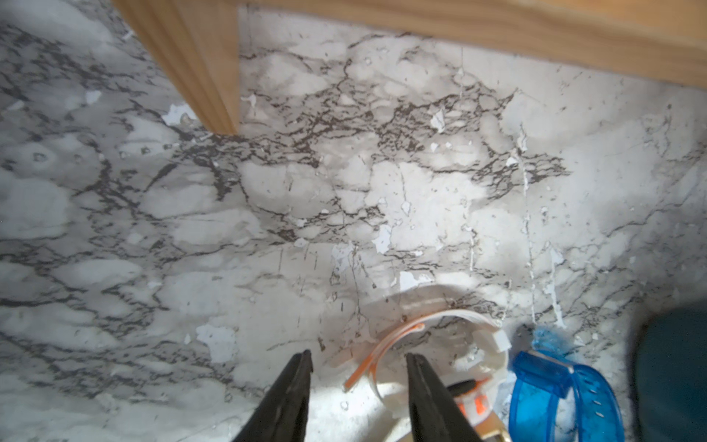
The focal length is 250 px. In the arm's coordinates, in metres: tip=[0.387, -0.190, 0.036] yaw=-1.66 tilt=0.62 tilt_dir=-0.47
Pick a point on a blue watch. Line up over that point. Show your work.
Blue watch: pixel (546, 373)
Where the gripper would land: (345, 346)
Error right in the image ≈ 0.097 m
Error up in the image ≈ -0.015 m
Image right, in the arm's axes = (cos(yaw), sin(yaw)) = (cos(-1.66), sin(-1.66)) = (-0.089, -0.996)
Image up, in the arm's axes = (-sin(yaw), cos(yaw)) = (0.996, -0.089)
Move = error right × image right + error up × image up = 0.097 × (-0.089, -0.996) + (-0.015) × (0.996, -0.089) = (-0.024, -0.095) m
Target = tip + move = (0.387, -0.190) + (-0.024, -0.095) = (0.363, -0.285) m
Length of the move = √((-0.024)² + (-0.095)²) = 0.098 m
Lined up to begin with (within 0.02 m)? 0.098 ≥ 0.02, so no
